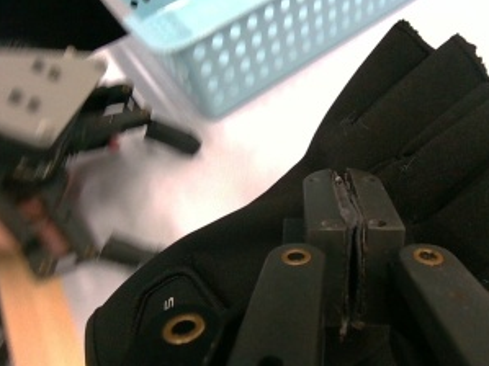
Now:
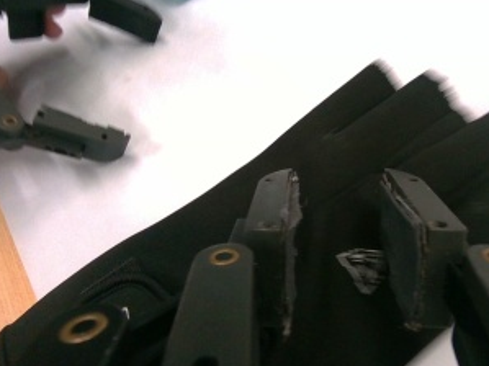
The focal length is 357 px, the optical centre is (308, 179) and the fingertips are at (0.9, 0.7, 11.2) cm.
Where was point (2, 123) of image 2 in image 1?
[85, 254]
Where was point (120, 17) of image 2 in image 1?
[168, 138]
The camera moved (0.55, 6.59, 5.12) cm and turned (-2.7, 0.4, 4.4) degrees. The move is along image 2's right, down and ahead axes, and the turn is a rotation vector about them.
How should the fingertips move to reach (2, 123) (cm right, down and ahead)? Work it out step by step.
In image 1: (85, 254)
Lens distortion: small
With the camera's turn undone = (85, 254) rotated by (2.7, -0.4, -4.4) degrees = (89, 254)
Parallax in y = 254 - 123 = 131 px
Pixels from centre = 254 - 179 = 75 px
Depth = (focal length · move down - pixels from centre · move ahead) / parallax = (357 · 6.59 - 75 · 5.12) / 131 = (2352.63 - 384) / 131 = 1968.63 / 131 = 15.0 cm
Right of the camera ≈ -13.0 cm
Down from the camera ≈ -2.4 cm
From the fingertips = (right, down, depth) - fingertips = (-13.0, -2.4, 15.0) - (0.9, 0.7, 11.2) = (-13.9, -3.1, 3.8) cm
Would closing now pinch that exact spot? no
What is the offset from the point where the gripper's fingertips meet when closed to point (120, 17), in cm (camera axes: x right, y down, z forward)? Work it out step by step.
In image 1: (168, 138)
Lens distortion: small
With the camera's turn undone = (168, 138) rotated by (2.7, -0.4, -4.4) degrees = (161, 132)
Parallax in y = 132 - 17 = 115 px
Pixels from centre = 132 - 179 = -47 px
Depth = (focal length · move down - pixels from centre · move ahead) / parallax = (357 · 6.59 - (-47) · 5.12) / 115 = (2352.63 - (-240.64)) / 115 = 2593.27 / 115 = 22.6 cm
Right of the camera ≈ -12.1 cm
Down from the camera ≈ -10.4 cm
From the fingertips = (right, down, depth) - fingertips = (-12.1, -10.4, 22.6) - (0.9, 0.7, 11.2) = (-13.0, -11.1, 11.4) cm
Would closing now pinch that exact spot? no
